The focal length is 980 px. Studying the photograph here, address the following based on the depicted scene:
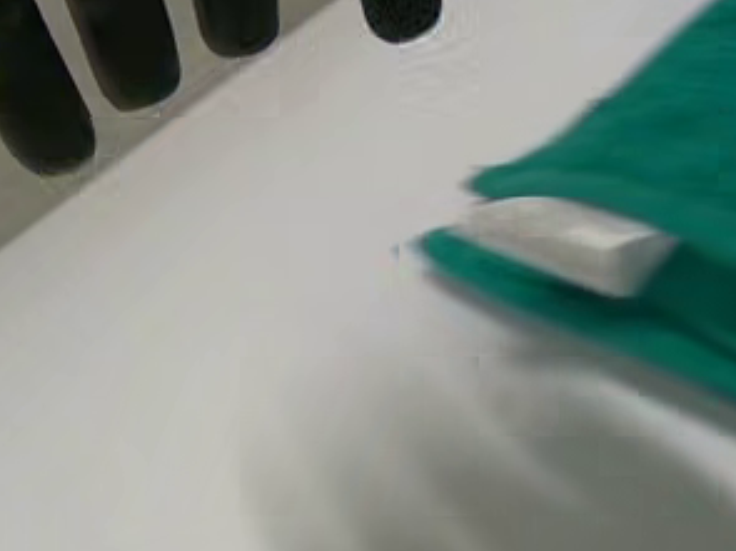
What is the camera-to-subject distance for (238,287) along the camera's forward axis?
429 mm

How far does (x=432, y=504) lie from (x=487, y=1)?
14.33 inches

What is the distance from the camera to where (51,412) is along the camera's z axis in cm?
43.8

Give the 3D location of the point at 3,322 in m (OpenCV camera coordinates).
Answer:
(-0.213, 0.028, 0.580)

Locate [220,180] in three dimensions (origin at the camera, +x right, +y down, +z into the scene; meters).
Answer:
(-0.083, -0.053, 0.561)

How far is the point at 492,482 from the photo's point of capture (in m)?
0.246

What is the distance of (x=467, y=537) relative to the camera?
23.5 cm

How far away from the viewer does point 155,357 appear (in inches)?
16.58

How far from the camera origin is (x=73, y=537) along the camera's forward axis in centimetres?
34.1

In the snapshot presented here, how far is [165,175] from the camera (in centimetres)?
62.6

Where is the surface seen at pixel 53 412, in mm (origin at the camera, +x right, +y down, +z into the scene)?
(-139, 61, 436)

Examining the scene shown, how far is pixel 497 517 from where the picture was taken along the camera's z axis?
0.235 metres

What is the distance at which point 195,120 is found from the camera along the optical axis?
69.0 cm
